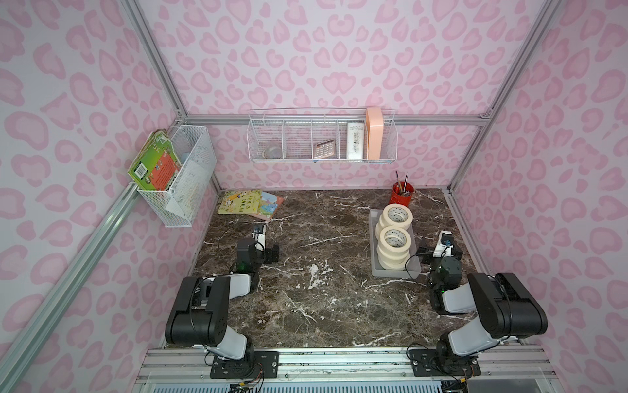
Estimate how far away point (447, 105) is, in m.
0.950
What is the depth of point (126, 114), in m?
0.707
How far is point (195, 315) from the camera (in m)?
0.463
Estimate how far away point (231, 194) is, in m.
1.221
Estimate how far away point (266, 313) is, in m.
0.851
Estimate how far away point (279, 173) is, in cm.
120.9
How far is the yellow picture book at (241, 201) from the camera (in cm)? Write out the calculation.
Real size: about 20.0 cm
Edges: (221, 201), (261, 201)
Size in the image = 261 - 221 = 40 px
Focal length: about 240 px
Distance from the camera = focal length * real size / size in the image = 240 * 20.0 / 40 = 120.0 cm
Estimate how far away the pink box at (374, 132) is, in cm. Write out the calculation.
Real size: about 18.4 cm
Edges: (374, 107), (374, 158)
Size in the image = 158 - 107 = 51 px
Distance from the camera = focal length * real size / size in the image = 240 * 18.4 / 51 = 86.6 cm
